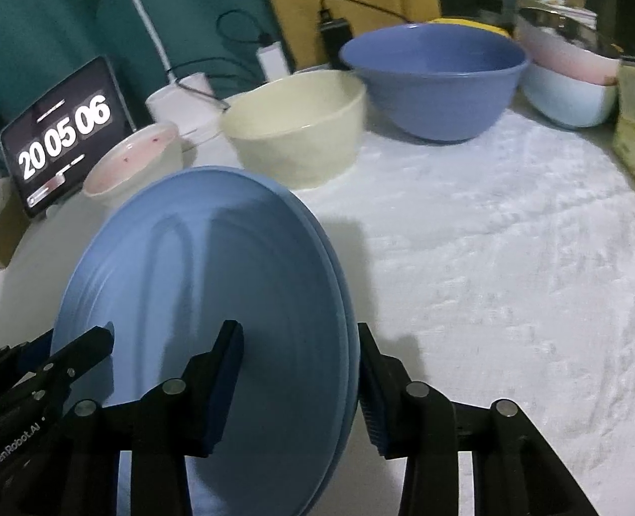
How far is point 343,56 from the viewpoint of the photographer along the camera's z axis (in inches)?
8.30

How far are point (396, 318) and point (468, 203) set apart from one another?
10.1 cm

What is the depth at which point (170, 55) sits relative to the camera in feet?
1.056

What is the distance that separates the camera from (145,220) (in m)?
0.165

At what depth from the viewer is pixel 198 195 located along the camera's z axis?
0.154 m

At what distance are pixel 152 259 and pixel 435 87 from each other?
0.207 m

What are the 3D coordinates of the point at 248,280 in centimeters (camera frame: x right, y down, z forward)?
(-3.1, 1.0, 13.6)

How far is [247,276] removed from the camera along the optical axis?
0.137m

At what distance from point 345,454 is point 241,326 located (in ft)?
0.259

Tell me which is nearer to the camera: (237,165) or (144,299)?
(144,299)

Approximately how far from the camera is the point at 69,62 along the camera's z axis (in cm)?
30.3

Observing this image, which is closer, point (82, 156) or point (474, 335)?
point (474, 335)

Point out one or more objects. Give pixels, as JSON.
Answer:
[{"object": "cream bowl", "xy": [294, 126]}]

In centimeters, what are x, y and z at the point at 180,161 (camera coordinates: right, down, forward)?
(-13.7, -9.7, 28.0)

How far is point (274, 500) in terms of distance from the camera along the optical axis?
0.264ft

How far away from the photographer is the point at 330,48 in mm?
301

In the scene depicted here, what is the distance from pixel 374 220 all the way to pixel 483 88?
0.402ft

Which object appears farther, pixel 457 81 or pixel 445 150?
pixel 445 150
